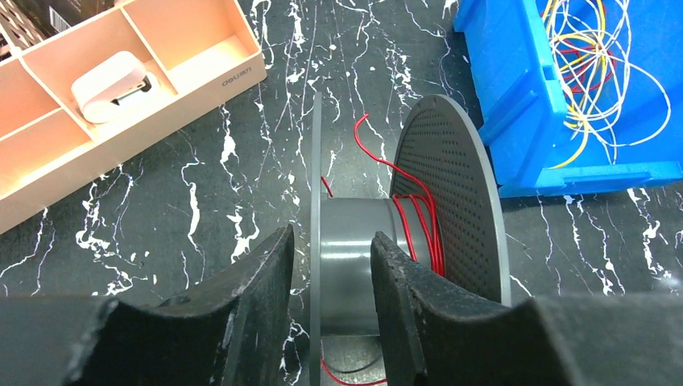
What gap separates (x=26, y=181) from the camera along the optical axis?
299mm

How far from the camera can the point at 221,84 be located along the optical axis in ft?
1.048

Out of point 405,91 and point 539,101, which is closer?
point 539,101

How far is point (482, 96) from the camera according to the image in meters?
0.340

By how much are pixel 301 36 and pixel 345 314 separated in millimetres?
307

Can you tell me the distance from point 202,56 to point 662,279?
1.602 feet

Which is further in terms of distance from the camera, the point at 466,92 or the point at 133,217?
the point at 466,92

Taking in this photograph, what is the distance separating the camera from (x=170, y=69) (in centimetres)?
34.8

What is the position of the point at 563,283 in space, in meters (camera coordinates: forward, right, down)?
(0.310, 0.206, 0.079)

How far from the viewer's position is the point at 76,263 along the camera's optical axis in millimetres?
299

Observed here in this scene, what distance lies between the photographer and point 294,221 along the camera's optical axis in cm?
31.7

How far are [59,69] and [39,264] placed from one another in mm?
166

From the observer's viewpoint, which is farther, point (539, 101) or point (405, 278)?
point (539, 101)

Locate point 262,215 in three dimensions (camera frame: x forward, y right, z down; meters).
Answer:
(0.317, -0.066, 0.017)

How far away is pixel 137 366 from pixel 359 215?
154mm

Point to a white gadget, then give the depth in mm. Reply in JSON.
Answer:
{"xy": [109, 76], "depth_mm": 278}

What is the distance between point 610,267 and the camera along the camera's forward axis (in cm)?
31.6

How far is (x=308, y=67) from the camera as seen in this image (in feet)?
1.187
